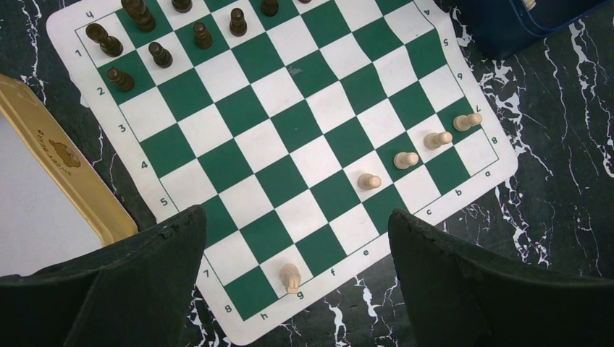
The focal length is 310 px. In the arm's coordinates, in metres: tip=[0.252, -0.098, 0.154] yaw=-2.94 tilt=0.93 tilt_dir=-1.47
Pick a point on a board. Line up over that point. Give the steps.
Board: at (250, 129)
Spot straight below the gripper: (277, 202)
Error right in the image ≈ -0.025 m
Error up in the image ≈ 0.066 m
Image right, in the arm's axes = (cos(yaw), sin(yaw)) = (cos(-2.94), sin(-2.94)) = (-0.980, -0.200)
Image up, in the arm's axes = (-sin(yaw), cos(yaw)) = (0.200, -0.980)
Move = error right × image right + error up × image up = -0.025 × (-0.980, -0.200) + 0.066 × (0.200, -0.980) = (0.038, -0.060) m
New position = tip + move = (0.252, -0.098) + (0.038, -0.060) = (0.290, -0.158) m
Length of the move = √(0.038² + (-0.060)²) = 0.071 m
Lined up before moving (within 0.02 m)? 0.071 ≥ 0.02, so no
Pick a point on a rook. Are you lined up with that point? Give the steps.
Rook: at (111, 46)
Spot straight below the gripper: (277, 202)
Error right in the image ≈ -0.142 m
Error up in the image ≈ 0.132 m
Image right, in the arm's axes = (cos(yaw), sin(yaw)) = (cos(-2.94), sin(-2.94)) = (-0.980, -0.200)
Image up, in the arm's axes = (-sin(yaw), cos(yaw)) = (0.200, -0.980)
Move = error right × image right + error up × image up = -0.142 × (-0.980, -0.200) + 0.132 × (0.200, -0.980) = (0.166, -0.101) m
New position = tip + move = (0.252, -0.098) + (0.166, -0.101) = (0.418, -0.199) m
Length of the move = √(0.166² + (-0.101)²) = 0.194 m
Lined up (within 0.02 m)? 0.194 ≥ 0.02, so no
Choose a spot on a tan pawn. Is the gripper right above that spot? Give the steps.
Tan pawn: at (463, 122)
Spot straight below the gripper: (277, 202)
Error right in the image ≈ 0.178 m
Error up in the image ≈ 0.078 m
Image right, in the arm's axes = (cos(yaw), sin(yaw)) = (cos(-2.94), sin(-2.94)) = (-0.980, -0.200)
Image up, in the arm's axes = (-sin(yaw), cos(yaw)) = (0.200, -0.980)
Move = error right × image right + error up × image up = 0.178 × (-0.980, -0.200) + 0.078 × (0.200, -0.980) = (-0.159, -0.112) m
New position = tip + move = (0.252, -0.098) + (-0.159, -0.112) = (0.093, -0.210) m
Length of the move = √((-0.159)² + (-0.112)²) = 0.194 m
Lined up (within 0.02 m)? 0.194 ≥ 0.02, so no
